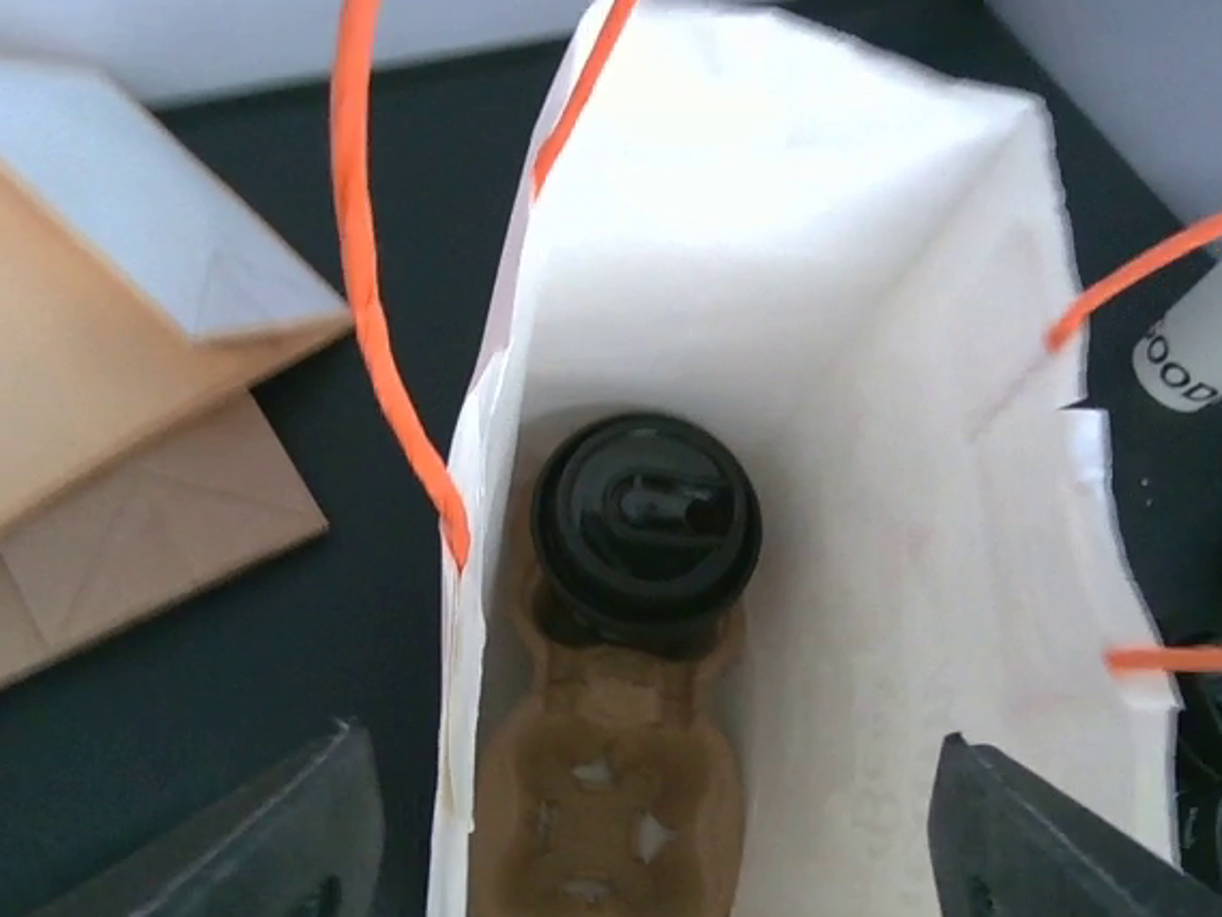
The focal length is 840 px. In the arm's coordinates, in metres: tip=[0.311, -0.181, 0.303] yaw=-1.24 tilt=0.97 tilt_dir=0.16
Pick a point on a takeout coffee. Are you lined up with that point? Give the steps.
Takeout coffee: at (645, 522)
Going straight down, the gripper lands at: (487, 900)
Offset right in the picture ~ 0.039 m
Offset up in the picture ~ 0.124 m
Picture right, in the arm's axes = (cos(yaw), sin(yaw)) = (cos(-1.24), sin(-1.24)) = (0.325, -0.946)
Picture up, in the arm's axes = (-sin(yaw), cos(yaw)) = (0.946, 0.325)
Move = offset right * picture right + offset up * picture up = 0.039 * (0.325, -0.946) + 0.124 * (0.946, 0.325) = (0.130, 0.003) m
Target = tip + move = (0.311, -0.181) + (0.130, 0.003) = (0.441, -0.178) m
Length of the move = sqrt(0.130**2 + 0.003**2) = 0.130 m
Lined up (within 0.02 m)? 0.130 >= 0.02, so no
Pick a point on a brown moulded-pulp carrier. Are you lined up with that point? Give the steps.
Brown moulded-pulp carrier: at (604, 814)
Going straight down, the gripper lands at: (487, 900)
Offset right in the picture ~ 0.048 m
Offset up in the picture ~ 0.036 m
Picture right, in the arm's axes = (cos(yaw), sin(yaw)) = (cos(-1.24), sin(-1.24)) = (0.325, -0.946)
Picture up, in the arm's axes = (-sin(yaw), cos(yaw)) = (0.946, 0.325)
Move = offset right * picture right + offset up * picture up = 0.048 * (0.325, -0.946) + 0.036 * (0.946, 0.325) = (0.050, -0.034) m
Target = tip + move = (0.311, -0.181) + (0.050, -0.034) = (0.361, -0.215) m
Length of the move = sqrt(0.050**2 + (-0.034)**2) = 0.060 m
Lined up (within 0.02 m)? 0.060 >= 0.02, so no
